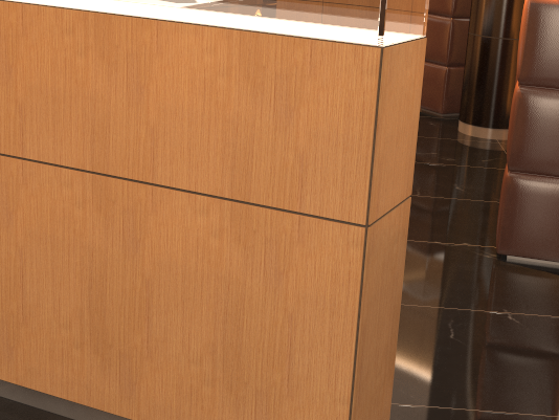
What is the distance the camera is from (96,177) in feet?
9.94

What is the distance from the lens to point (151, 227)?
9.79 feet

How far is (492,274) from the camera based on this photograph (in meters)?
5.02

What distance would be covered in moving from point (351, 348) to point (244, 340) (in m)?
0.36

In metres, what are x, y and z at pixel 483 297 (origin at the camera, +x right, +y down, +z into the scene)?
(1.03, 0.45, 4.69)

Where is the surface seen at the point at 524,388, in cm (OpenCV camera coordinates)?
(100, 72, 378)

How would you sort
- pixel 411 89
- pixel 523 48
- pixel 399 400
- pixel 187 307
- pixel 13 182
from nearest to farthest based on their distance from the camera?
pixel 411 89 → pixel 187 307 → pixel 13 182 → pixel 399 400 → pixel 523 48

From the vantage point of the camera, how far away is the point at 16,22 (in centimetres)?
302

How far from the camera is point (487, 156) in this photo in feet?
25.5

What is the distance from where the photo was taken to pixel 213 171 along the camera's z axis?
2834 mm

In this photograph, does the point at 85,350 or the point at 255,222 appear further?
the point at 85,350

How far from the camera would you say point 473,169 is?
24.0ft

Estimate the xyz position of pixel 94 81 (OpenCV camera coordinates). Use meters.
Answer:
(-0.58, -0.41, 2.95)

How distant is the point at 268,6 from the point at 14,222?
122 cm

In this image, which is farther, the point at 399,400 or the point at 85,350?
the point at 399,400

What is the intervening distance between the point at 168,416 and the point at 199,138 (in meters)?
0.95

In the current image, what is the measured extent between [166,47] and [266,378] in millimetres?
1062

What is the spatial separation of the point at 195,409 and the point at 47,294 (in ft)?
2.12

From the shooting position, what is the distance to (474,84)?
840 centimetres

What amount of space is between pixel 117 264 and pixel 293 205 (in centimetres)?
68

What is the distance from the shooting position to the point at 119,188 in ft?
9.84

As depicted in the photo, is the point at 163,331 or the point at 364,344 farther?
the point at 163,331

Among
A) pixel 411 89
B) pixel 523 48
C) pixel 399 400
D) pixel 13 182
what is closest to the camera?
pixel 411 89
